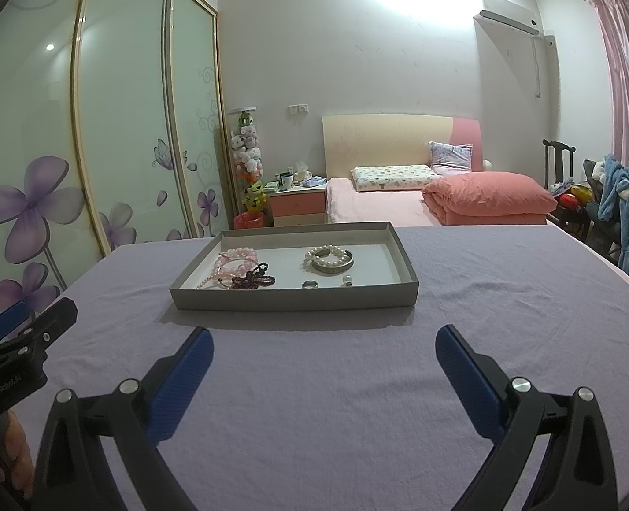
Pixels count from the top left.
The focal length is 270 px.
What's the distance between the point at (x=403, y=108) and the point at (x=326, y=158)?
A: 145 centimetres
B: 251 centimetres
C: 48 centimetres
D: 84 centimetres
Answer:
D
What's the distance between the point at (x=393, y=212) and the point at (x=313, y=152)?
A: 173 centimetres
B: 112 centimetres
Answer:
B
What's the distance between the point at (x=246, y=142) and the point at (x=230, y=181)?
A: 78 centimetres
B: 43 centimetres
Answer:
B
